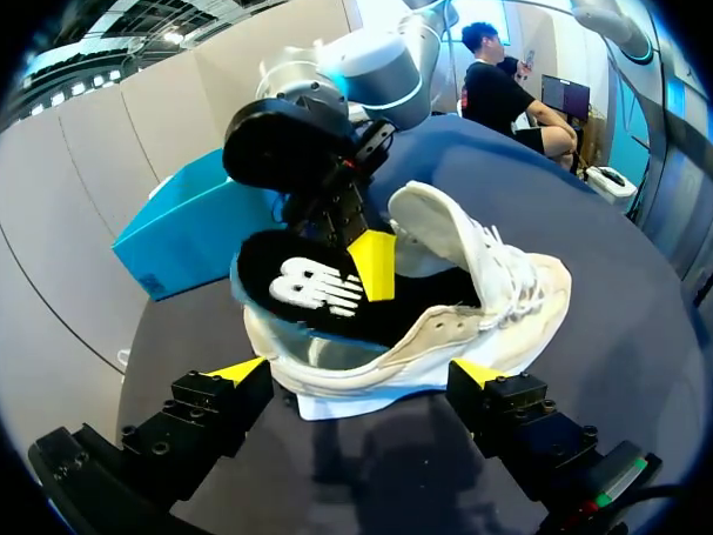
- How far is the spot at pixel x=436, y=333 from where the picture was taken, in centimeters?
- 12.2 centimeters
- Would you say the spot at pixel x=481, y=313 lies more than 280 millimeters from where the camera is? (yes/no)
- No
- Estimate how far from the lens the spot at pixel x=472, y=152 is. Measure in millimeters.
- 521 millimeters
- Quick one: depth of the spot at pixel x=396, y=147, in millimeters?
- 605 millimeters
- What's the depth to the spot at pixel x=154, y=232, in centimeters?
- 26.9 centimeters
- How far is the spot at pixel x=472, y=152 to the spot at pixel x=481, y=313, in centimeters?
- 54.8 centimeters
